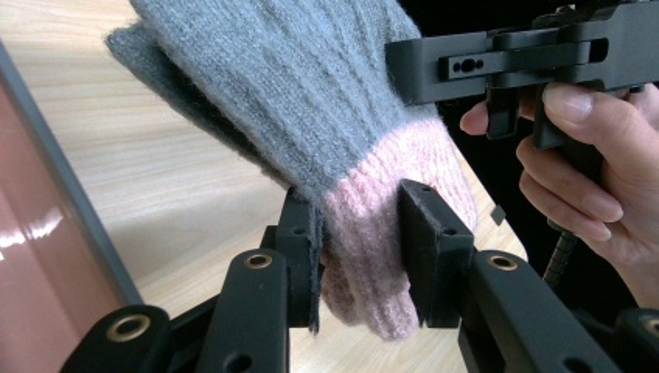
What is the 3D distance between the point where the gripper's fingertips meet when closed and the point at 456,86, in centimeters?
6.2

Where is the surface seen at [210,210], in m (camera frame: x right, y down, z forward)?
(-0.088, 0.018, 0.248)

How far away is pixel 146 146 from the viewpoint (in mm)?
241

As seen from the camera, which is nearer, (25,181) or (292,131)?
(292,131)

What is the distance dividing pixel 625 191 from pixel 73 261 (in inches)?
11.04

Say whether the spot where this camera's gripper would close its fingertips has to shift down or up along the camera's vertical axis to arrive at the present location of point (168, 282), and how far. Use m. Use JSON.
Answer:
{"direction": "down", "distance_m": 0.052}

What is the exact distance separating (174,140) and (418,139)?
201mm

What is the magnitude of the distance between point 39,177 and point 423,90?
0.217 metres

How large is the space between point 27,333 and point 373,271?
0.178m

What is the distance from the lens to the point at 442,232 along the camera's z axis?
0.233 ft

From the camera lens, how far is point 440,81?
0.127 m

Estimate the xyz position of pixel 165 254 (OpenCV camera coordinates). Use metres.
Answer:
(-0.105, 0.043, 0.216)

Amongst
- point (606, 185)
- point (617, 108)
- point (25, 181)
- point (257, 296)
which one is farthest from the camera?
point (25, 181)

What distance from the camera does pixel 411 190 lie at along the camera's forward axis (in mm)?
92

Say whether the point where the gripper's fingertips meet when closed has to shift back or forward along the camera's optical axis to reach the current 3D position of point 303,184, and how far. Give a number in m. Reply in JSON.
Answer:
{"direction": "back", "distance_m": 0.025}

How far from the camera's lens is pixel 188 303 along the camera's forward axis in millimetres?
210

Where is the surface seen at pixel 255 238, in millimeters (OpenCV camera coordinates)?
(-57, 40, 260)

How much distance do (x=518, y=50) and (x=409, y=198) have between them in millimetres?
79

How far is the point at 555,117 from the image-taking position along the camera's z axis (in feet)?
0.435

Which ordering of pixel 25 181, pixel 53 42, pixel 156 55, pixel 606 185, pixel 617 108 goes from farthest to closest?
pixel 53 42 → pixel 25 181 → pixel 606 185 → pixel 617 108 → pixel 156 55

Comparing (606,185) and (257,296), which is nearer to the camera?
(257,296)

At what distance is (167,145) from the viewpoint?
0.252 m

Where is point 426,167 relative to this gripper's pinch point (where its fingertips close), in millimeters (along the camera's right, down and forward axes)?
(25, -14, 5)

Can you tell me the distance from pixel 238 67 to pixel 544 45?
0.357 feet

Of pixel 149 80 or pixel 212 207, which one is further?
pixel 212 207

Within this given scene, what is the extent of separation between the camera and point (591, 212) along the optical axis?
0.520 feet

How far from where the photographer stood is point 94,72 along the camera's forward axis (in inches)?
9.59
